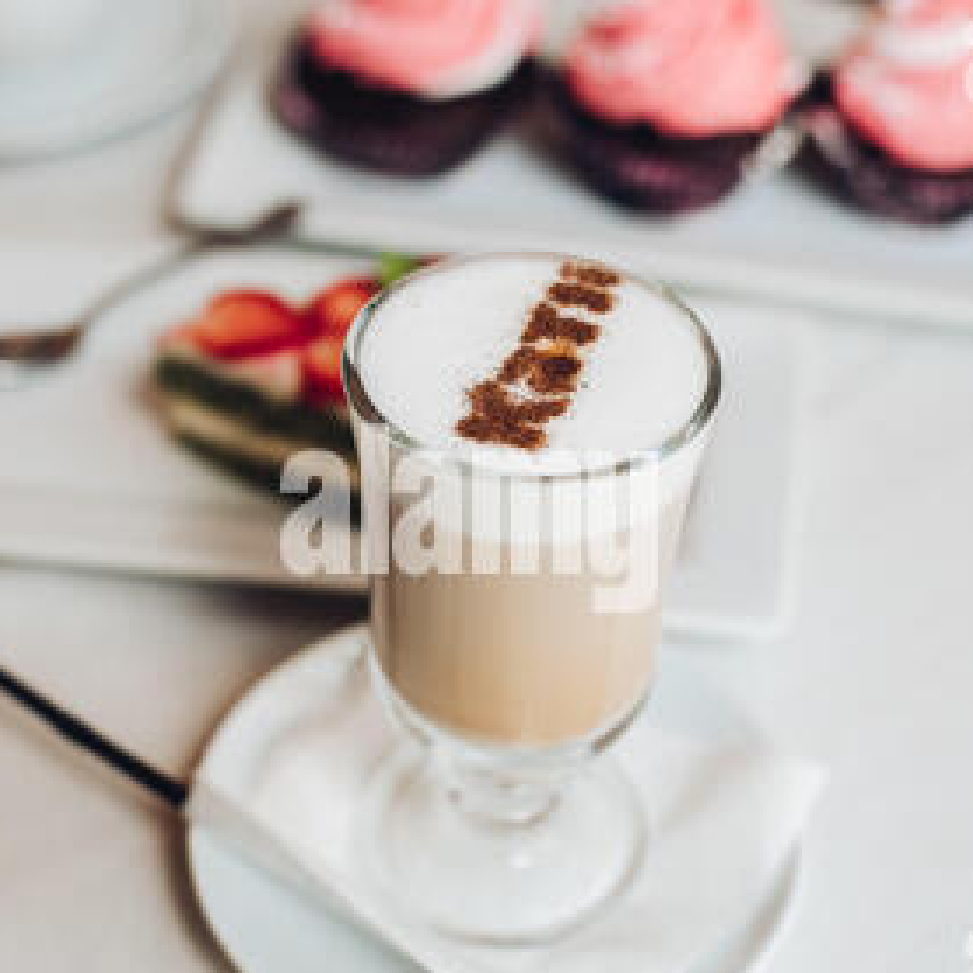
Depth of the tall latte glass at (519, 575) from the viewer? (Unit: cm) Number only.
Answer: 51.3
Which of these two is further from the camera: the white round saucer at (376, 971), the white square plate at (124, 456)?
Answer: white square plate
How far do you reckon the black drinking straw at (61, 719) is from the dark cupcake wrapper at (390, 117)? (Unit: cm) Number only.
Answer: 26.4
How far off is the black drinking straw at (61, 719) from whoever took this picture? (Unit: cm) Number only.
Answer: 57.4
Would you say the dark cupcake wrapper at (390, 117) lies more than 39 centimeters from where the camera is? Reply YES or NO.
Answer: YES
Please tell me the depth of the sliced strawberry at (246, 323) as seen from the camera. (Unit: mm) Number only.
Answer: 672
